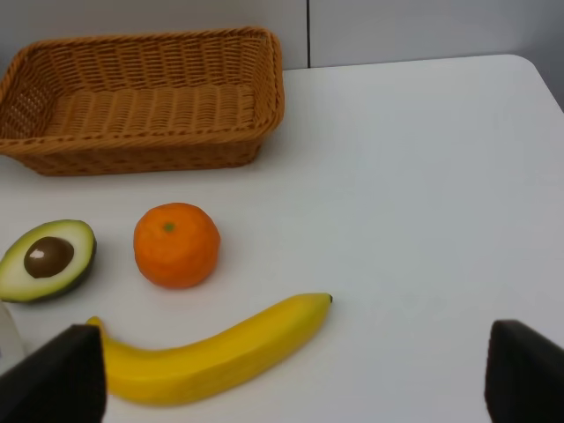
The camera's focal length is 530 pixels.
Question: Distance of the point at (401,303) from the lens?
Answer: Around 0.44 m.

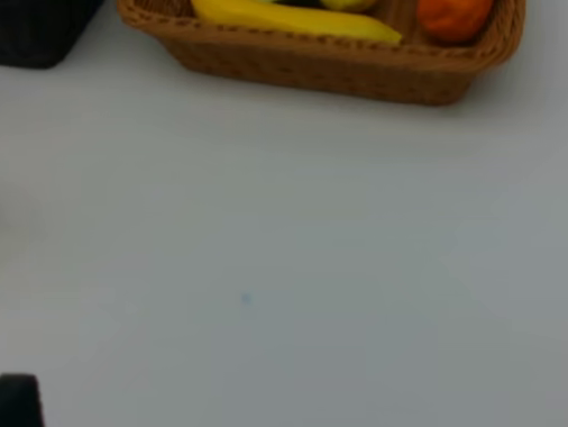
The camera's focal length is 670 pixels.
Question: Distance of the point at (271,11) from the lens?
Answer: Around 0.53 m.

